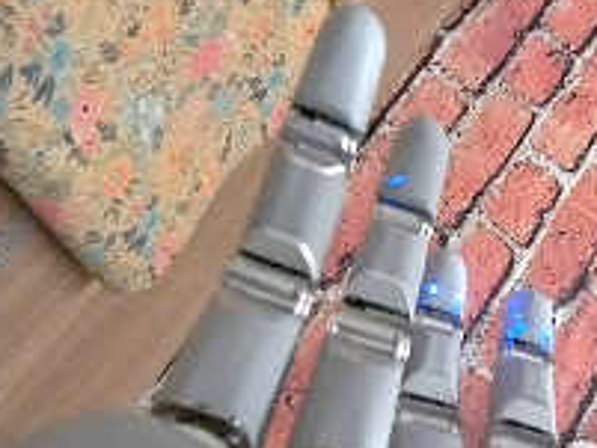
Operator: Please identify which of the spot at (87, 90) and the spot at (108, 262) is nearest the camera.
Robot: the spot at (87, 90)
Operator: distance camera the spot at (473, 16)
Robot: 819 mm
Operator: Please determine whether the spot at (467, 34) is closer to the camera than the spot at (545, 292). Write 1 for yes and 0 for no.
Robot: 0
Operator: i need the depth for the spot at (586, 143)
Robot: 738 mm
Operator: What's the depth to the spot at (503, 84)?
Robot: 777 mm
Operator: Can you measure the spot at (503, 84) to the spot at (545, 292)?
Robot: 247 mm
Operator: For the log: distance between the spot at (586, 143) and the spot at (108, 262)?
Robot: 544 mm
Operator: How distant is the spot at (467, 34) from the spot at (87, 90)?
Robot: 565 mm
